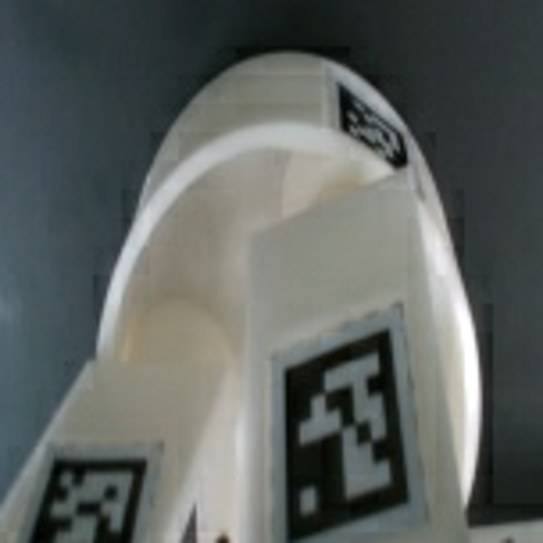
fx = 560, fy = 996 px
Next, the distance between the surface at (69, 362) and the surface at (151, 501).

6.2 centimeters.

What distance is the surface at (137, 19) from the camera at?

15.3 centimeters.

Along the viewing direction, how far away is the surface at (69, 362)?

18.3 centimeters.

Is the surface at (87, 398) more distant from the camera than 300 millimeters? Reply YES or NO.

NO.

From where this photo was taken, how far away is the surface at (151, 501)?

13.4 centimeters.

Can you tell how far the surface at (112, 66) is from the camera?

15.7 centimeters.

